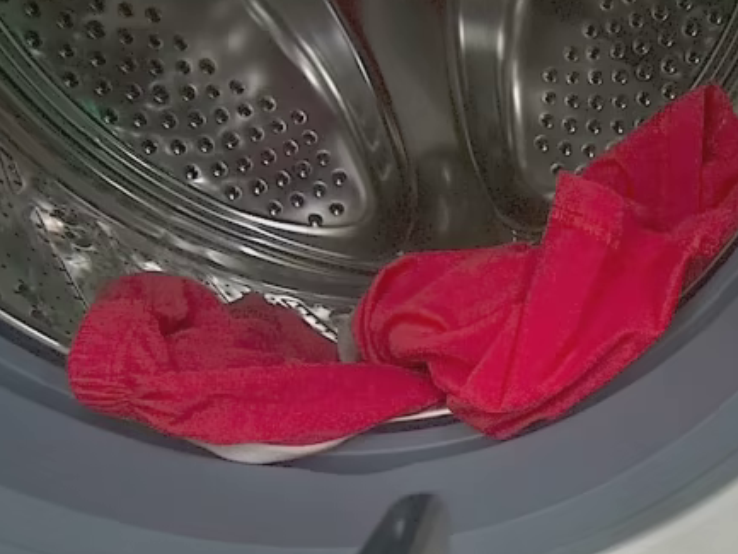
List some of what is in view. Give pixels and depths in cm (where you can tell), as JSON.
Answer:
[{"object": "clothes", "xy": [472, 333], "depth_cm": 27.9}, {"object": "steel drum", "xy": [166, 40]}]

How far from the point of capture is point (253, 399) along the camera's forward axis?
0.284 metres

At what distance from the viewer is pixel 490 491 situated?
246 mm

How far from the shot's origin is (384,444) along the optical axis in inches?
11.19

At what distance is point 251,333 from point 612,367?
13.3 centimetres

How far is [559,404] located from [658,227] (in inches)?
2.55

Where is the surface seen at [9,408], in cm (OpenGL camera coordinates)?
(-9.7, -3.8, -26.2)

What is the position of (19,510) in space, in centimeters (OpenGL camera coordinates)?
(-8.8, -6.1, -24.0)

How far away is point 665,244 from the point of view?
0.248 meters

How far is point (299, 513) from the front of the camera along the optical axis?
0.845 feet

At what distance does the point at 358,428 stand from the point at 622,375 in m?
0.092

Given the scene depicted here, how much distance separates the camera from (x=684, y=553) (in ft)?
0.787

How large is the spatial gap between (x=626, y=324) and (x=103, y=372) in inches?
6.17

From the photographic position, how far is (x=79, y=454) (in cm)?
26.0

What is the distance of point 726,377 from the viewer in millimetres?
211
